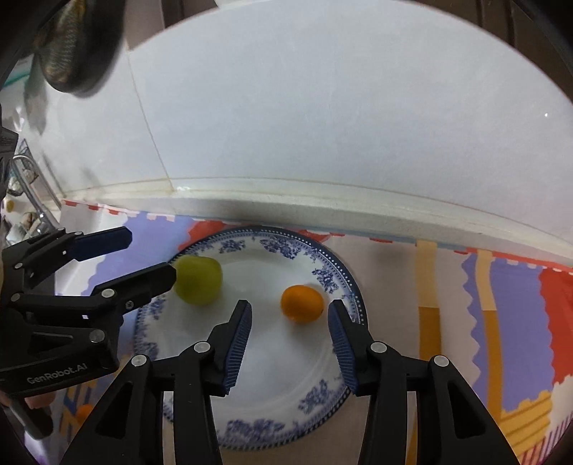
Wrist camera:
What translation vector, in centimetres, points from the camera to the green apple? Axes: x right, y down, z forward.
[-7.6, 2.5, 17.5]
